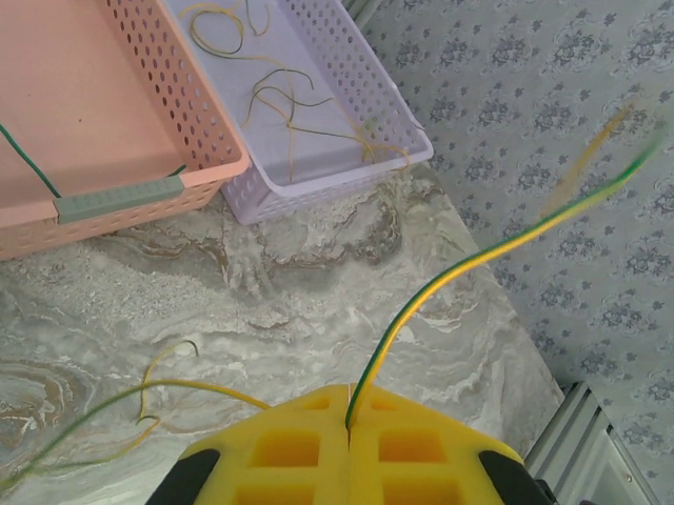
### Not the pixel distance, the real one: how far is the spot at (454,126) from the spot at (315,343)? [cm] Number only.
45.7

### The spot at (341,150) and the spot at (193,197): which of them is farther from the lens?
spot at (341,150)

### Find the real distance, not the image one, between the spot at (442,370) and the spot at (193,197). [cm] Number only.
32.6

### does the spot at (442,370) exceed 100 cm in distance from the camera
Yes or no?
no

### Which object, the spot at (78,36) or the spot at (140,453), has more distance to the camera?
spot at (78,36)

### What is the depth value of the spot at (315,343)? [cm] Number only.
39.3

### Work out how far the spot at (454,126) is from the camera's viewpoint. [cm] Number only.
67.4

